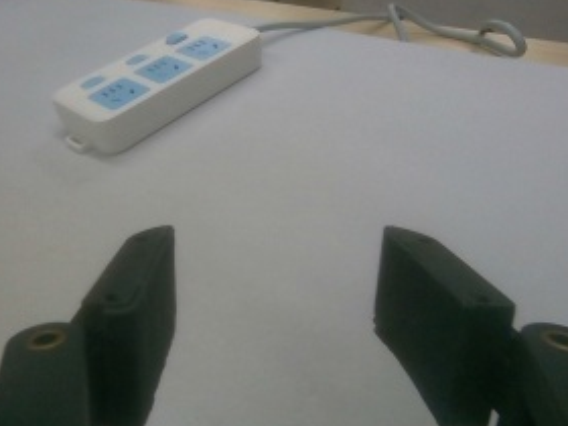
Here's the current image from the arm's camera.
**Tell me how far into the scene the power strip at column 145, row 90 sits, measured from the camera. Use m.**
0.311 metres.

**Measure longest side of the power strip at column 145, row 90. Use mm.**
169 millimetres.

